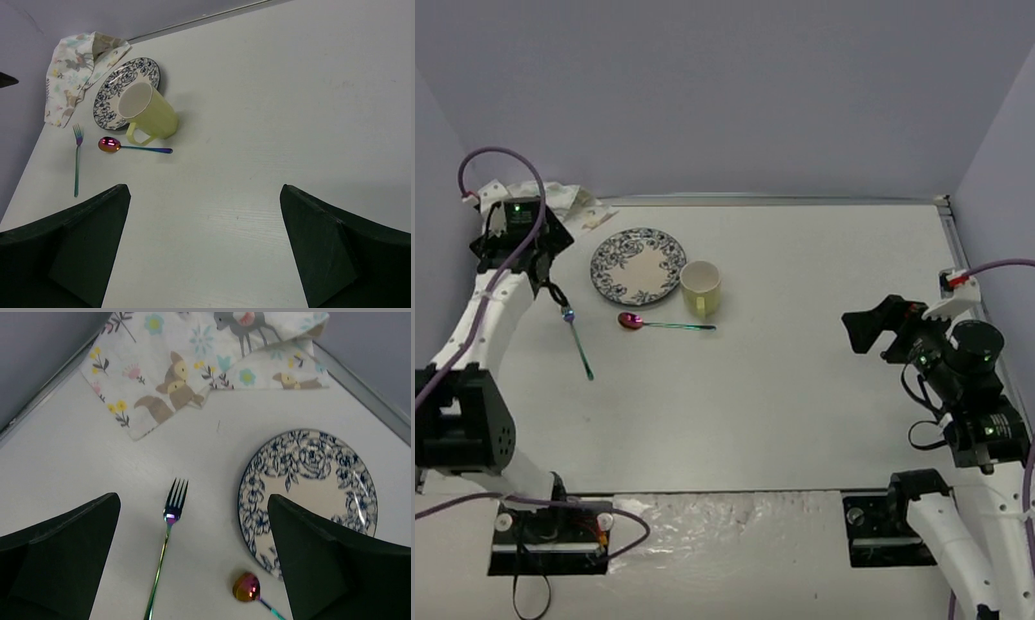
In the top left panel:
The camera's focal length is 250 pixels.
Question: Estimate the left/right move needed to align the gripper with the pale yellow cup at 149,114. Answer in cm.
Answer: From here, 9.9 centimetres left.

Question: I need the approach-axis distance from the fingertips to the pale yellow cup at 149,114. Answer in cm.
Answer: 27.0 centimetres ahead.

